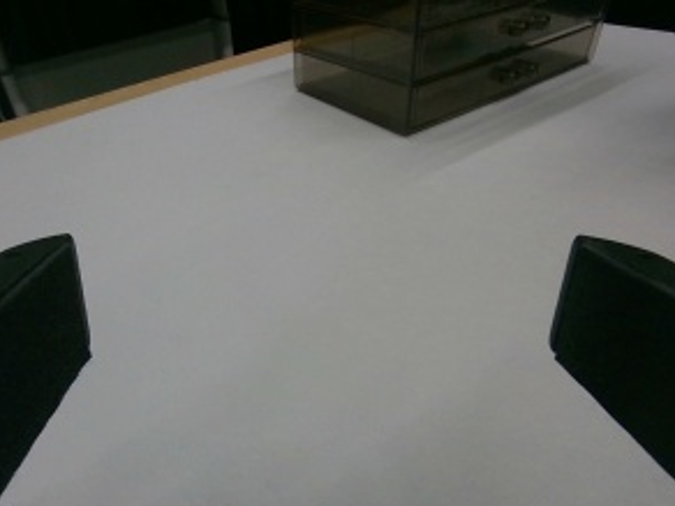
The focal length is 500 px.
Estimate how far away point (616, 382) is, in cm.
8.0
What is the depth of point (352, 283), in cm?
24.0
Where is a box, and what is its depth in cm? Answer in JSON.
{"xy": [447, 51], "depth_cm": 34.1}
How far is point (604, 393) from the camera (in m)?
0.083
